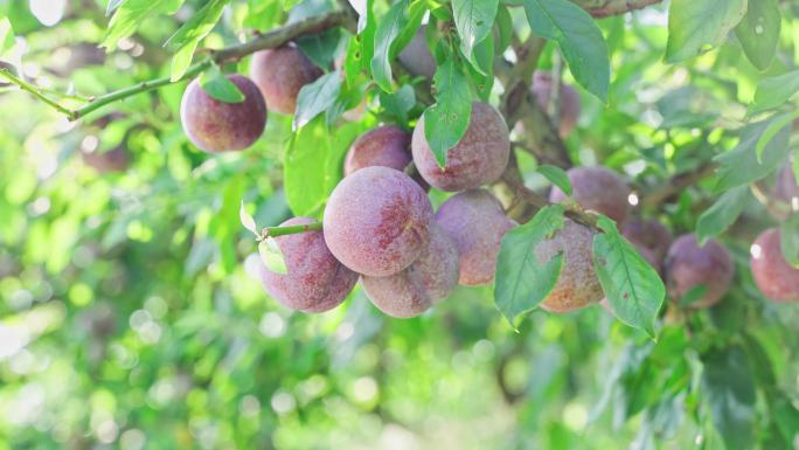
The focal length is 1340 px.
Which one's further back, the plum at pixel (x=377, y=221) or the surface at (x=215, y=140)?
I'd go with the surface at (x=215, y=140).
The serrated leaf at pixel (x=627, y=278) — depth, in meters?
It's about 0.615 m away.
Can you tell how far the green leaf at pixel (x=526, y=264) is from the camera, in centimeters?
61.8 cm or so.
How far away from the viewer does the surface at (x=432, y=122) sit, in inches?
Roughly 24.2 in from the viewpoint.
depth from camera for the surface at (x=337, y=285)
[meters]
It's 0.638 m away.
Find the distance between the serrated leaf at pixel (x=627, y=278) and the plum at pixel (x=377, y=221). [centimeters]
It comes to 11.7 cm.
